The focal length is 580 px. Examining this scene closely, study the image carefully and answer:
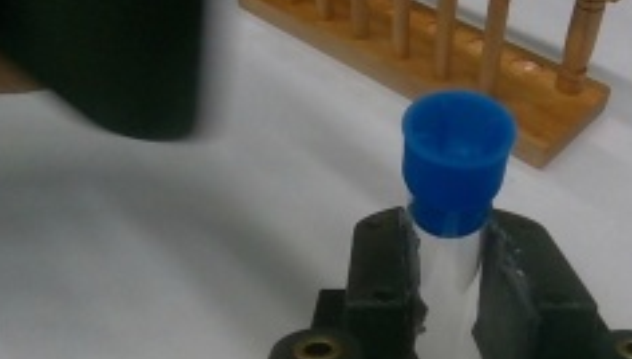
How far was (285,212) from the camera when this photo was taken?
0.277m

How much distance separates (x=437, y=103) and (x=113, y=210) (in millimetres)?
242

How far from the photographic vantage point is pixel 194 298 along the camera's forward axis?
246mm

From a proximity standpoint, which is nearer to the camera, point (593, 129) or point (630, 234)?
point (630, 234)

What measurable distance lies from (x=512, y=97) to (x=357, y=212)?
4.17 inches

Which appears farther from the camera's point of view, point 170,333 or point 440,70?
point 440,70

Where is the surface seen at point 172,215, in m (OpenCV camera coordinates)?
(-0.066, 0.018, 0.282)

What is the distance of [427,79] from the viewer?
31.7cm

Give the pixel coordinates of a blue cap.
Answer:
(459, 159)

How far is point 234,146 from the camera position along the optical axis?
31.4cm

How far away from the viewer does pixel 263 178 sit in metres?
0.295

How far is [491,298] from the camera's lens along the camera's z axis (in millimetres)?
88

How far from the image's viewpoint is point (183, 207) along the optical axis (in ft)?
0.935

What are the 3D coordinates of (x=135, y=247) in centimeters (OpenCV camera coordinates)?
(-8.0, 3.1, 26.9)

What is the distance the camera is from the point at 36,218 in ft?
0.947

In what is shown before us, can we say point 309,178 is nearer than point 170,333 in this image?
No

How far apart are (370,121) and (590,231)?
0.422 feet

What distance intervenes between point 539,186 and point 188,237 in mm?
168
